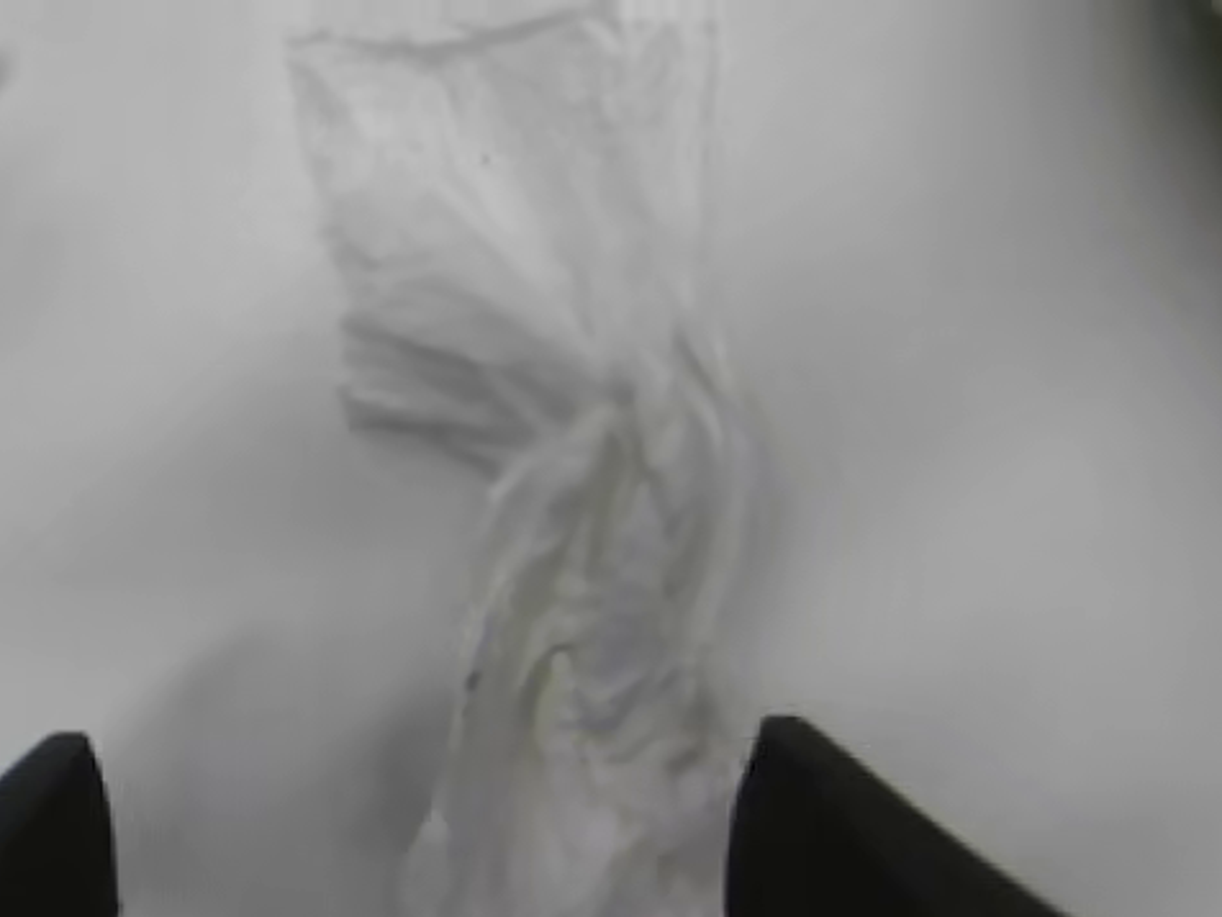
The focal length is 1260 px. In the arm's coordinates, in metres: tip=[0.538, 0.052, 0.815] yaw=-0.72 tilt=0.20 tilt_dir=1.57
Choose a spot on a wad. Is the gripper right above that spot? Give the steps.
Wad: pixel (573, 746)
Spot straight below the gripper: (448, 732)
Error right in the picture: about 0.014 m
Error up in the picture: about -0.002 m
Picture right, in the arm's axes = (cos(yaw), sin(yaw)) = (cos(-0.72), sin(-0.72)) = (0.752, -0.659)
Picture up, in the arm's axes = (-sin(yaw), cos(yaw)) = (0.659, 0.752)
Move = error right * picture right + error up * picture up = 0.014 * (0.752, -0.659) + (-0.002) * (0.659, 0.752) = (0.009, -0.011) m
New position = tip + move = (0.538, 0.052) + (0.009, -0.011) = (0.547, 0.041) m
Length of the move = sqrt(0.009^2 + (-0.011)^2) = 0.014 m
Lined up (within 0.02 m)? 0.014 < 0.02, so yes
